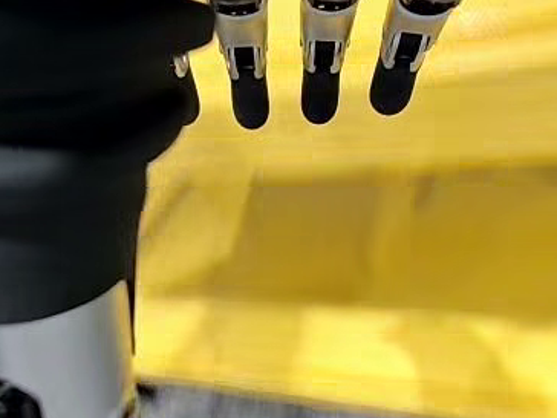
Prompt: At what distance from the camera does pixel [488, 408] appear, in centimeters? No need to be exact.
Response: Pixel [488, 408] is at a depth of 39 cm.

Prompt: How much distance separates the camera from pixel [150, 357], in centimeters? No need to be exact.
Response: Measured from the camera, pixel [150, 357] is 52 cm away.

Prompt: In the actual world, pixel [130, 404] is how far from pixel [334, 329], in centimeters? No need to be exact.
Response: The distance of pixel [130, 404] from pixel [334, 329] is about 39 cm.

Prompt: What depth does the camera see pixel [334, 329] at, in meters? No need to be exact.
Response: The range from the camera to pixel [334, 329] is 0.47 m.

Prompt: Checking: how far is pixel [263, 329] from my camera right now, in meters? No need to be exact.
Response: Pixel [263, 329] lies at roughly 0.49 m from the camera.

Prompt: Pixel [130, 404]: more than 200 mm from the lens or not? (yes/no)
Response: No.

